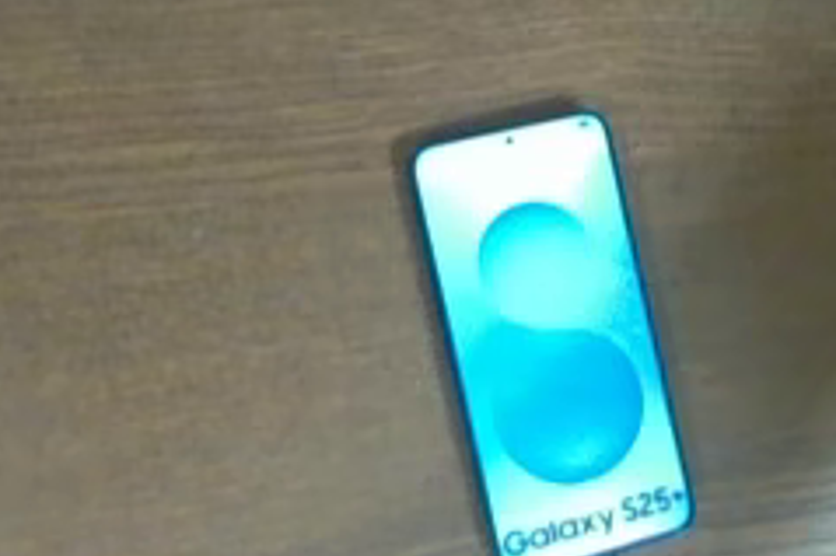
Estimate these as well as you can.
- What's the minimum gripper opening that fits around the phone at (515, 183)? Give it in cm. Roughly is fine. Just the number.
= 7
